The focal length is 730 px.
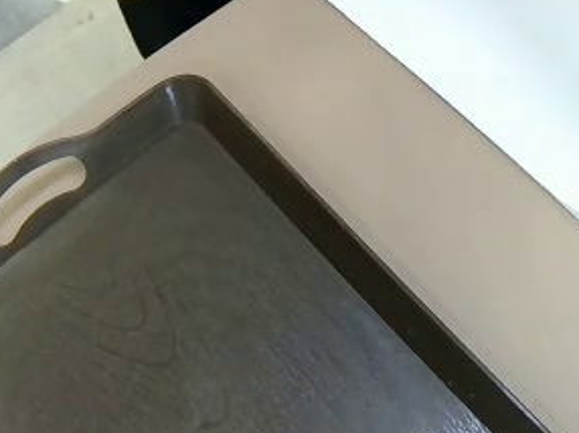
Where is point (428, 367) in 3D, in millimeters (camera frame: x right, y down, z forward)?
(80, 89, 419)

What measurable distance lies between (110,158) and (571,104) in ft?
1.072

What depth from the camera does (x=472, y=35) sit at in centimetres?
52.6

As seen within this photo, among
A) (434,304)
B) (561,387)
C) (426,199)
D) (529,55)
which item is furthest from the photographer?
(529,55)

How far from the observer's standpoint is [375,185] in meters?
0.481

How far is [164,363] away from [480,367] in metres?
0.189

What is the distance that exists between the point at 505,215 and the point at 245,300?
0.175 metres

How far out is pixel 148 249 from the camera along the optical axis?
472mm

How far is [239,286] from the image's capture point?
1.491 feet

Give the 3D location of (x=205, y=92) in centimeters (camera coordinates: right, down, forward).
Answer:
(-5.9, -8.5, 49.6)

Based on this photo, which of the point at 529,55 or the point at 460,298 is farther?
the point at 529,55

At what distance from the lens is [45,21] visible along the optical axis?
170.4 centimetres

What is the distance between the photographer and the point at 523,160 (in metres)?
0.476

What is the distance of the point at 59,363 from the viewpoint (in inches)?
17.53

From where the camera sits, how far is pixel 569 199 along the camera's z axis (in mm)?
460

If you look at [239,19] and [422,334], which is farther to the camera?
[239,19]

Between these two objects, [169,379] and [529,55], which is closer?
[169,379]

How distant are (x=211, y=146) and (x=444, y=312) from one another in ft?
0.630

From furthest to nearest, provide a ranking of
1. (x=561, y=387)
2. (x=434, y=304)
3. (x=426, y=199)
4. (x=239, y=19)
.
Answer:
1. (x=239, y=19)
2. (x=426, y=199)
3. (x=434, y=304)
4. (x=561, y=387)

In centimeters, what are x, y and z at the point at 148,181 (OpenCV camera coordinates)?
(-9.6, -2.4, 49.3)

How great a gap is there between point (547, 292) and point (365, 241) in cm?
12.1

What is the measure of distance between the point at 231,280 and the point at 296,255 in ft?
0.142

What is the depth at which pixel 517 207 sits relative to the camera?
0.463 m
